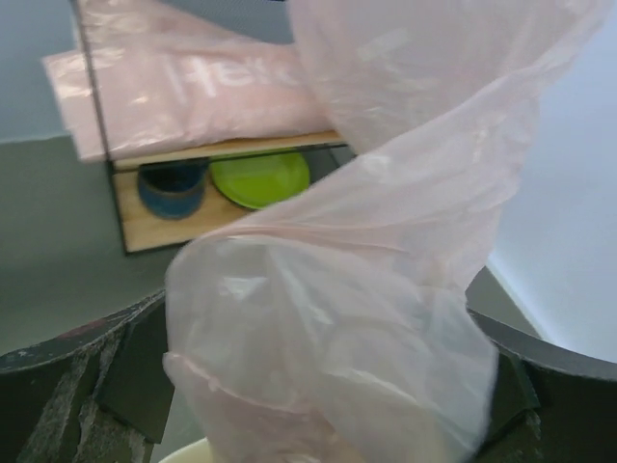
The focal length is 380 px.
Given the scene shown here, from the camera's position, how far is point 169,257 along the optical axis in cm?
49.1

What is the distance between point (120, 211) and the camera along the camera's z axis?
0.488 metres

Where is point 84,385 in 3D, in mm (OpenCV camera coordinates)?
(-44, 30, 74)

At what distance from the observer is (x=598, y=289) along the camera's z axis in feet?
1.791

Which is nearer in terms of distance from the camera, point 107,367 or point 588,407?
point 588,407

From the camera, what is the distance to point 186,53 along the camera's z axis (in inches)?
15.23

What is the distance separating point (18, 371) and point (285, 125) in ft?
1.213

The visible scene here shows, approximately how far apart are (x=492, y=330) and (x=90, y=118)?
0.365 m

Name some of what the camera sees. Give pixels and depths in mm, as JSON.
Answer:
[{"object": "lime-green plate", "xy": [260, 178], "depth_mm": 570}, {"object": "blue bowl", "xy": [174, 188], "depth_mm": 473}]

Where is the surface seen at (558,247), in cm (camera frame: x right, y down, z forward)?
(38.7, 2.0, 57.9)

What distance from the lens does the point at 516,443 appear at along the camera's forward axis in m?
0.073

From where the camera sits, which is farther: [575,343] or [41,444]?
[575,343]

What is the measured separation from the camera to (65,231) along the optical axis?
18.48 inches

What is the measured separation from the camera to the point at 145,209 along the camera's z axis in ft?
1.626

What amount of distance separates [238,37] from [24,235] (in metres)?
0.352

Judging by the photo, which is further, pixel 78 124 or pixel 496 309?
pixel 496 309

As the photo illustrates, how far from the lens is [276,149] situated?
0.430 meters

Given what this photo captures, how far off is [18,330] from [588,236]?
2.407 ft
